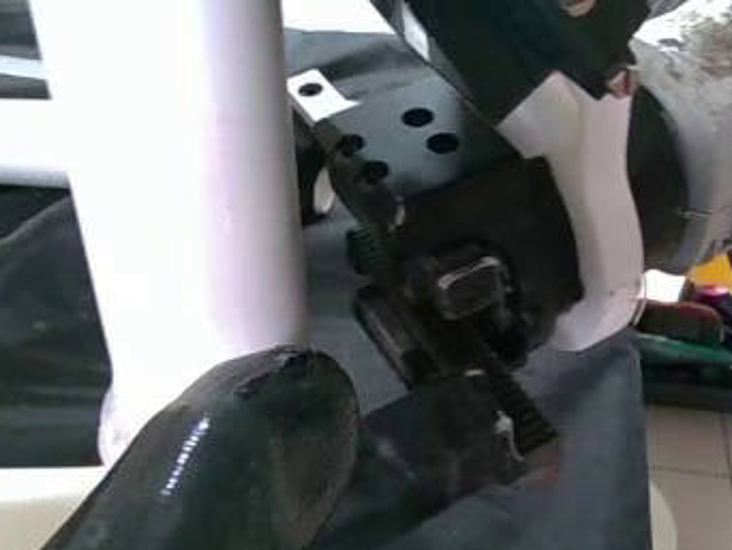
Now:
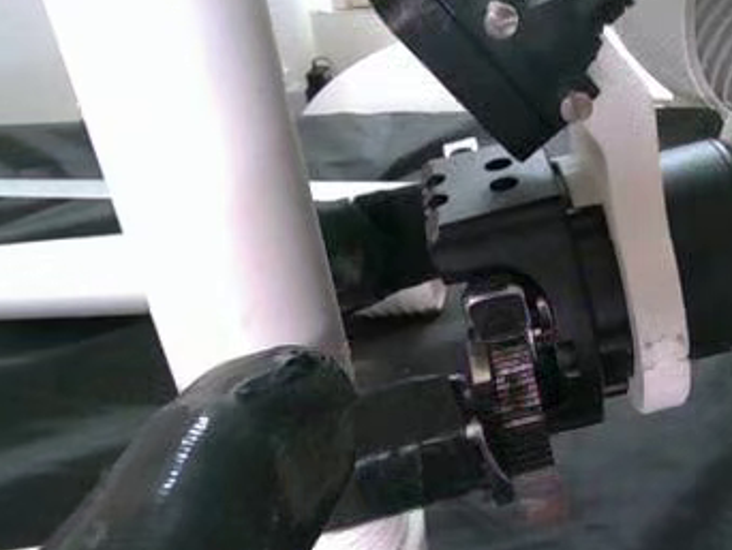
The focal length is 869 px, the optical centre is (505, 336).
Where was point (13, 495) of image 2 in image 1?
out of view
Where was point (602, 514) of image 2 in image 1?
hidden
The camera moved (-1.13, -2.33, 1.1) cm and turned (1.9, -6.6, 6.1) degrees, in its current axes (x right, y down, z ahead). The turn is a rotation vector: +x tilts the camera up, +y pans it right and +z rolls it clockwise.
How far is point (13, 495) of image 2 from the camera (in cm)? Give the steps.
Same point in image 1: out of view, so can't triangulate
Estimated depth ≈ 32.1 cm
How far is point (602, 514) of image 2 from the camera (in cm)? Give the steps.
Same point in image 1: hidden, so can't triangulate
Estimated depth ≈ 29.9 cm
